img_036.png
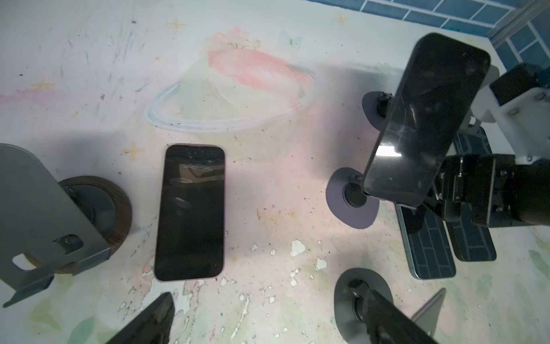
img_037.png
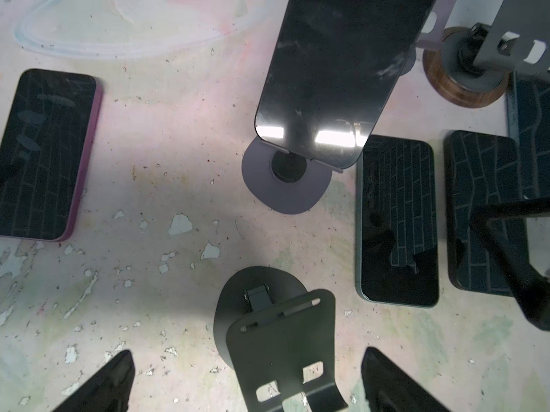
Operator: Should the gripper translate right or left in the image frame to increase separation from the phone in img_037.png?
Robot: right
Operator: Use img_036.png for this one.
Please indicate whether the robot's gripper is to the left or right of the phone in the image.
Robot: right
